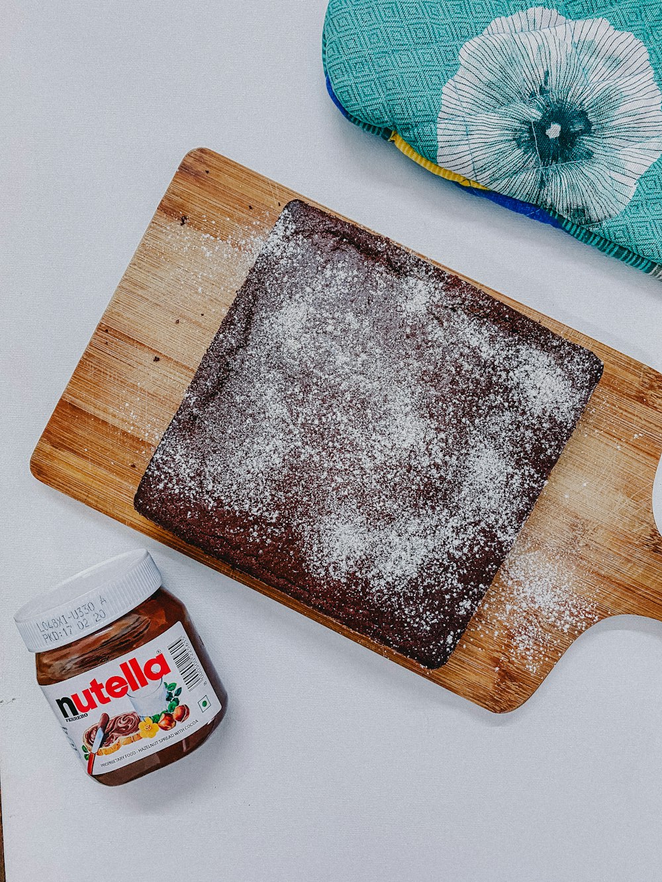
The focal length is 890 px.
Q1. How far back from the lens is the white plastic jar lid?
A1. about 42.6 cm

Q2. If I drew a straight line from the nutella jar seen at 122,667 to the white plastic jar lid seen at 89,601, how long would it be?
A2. about 3.7 cm

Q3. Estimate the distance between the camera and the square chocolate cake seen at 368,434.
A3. about 44.2 cm

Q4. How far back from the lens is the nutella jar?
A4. about 43.3 cm

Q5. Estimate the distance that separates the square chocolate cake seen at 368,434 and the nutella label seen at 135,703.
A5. about 17.5 cm

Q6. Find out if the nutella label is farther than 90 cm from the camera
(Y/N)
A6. N

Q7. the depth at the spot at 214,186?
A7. about 47.3 cm

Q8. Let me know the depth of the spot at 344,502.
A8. about 44.0 cm

